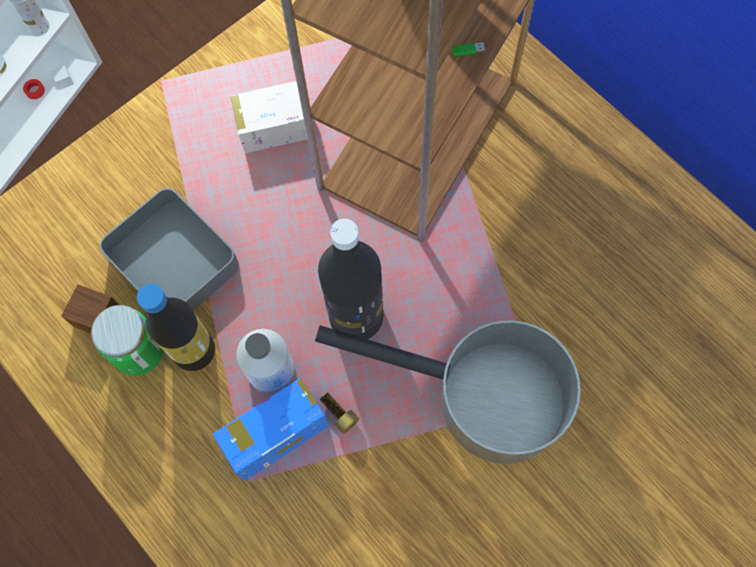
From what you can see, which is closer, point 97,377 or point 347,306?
point 347,306

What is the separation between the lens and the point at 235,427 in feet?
3.690

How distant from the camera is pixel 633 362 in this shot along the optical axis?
4.002 feet

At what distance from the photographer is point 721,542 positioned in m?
1.139

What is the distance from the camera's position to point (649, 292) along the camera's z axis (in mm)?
1253

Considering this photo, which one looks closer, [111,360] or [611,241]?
[111,360]

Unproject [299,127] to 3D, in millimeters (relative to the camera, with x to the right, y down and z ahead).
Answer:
(-114, -227, 1305)

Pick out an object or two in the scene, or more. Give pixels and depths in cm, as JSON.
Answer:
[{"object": "bottle", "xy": [351, 282], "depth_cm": 104.1}, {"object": "jar", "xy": [125, 340], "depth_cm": 113.9}]

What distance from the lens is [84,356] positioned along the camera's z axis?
1238 mm

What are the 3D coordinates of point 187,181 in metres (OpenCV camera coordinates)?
(-0.281, -0.151, 1.325)

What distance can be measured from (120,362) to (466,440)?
0.454m

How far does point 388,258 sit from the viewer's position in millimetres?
1277

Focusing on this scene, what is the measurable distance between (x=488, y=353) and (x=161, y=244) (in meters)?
0.490

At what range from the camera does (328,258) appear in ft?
3.412

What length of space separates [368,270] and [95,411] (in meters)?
0.448

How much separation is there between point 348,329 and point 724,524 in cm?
54.2

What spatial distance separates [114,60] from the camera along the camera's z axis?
2.493 m
